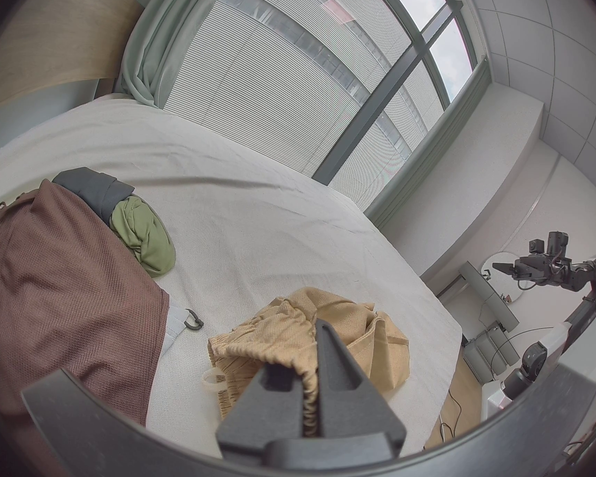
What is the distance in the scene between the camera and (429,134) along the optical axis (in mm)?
1408

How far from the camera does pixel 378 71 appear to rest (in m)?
1.015

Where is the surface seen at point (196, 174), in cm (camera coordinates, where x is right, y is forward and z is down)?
(-28.8, 44.9, -17.5)

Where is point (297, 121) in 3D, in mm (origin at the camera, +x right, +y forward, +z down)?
(-12, 1143, -842)

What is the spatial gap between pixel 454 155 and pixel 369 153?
117.1 cm

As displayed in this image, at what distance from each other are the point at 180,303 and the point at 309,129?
138.6 cm

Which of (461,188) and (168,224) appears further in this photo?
(461,188)

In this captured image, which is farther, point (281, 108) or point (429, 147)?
point (429, 147)

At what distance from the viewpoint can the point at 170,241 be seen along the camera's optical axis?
0.251 m

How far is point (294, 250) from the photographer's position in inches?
18.49

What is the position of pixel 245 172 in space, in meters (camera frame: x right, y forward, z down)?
(-0.212, 0.673, -0.262)

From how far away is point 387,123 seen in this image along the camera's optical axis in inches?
51.10

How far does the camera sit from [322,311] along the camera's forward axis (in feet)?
0.319

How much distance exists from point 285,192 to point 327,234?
26.1 centimetres

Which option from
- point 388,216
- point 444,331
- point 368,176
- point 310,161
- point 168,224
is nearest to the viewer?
point 168,224

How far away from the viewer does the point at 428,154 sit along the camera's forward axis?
5.019 ft

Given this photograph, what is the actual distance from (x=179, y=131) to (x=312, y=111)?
3.058ft

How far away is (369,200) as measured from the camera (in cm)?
186.9

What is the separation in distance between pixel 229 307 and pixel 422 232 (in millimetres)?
2156

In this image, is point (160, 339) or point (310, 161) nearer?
point (160, 339)

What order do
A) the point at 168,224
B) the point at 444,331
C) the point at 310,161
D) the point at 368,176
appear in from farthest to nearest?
the point at 368,176 > the point at 310,161 > the point at 444,331 > the point at 168,224

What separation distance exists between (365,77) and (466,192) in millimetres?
1560

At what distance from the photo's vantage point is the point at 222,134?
1.005 metres
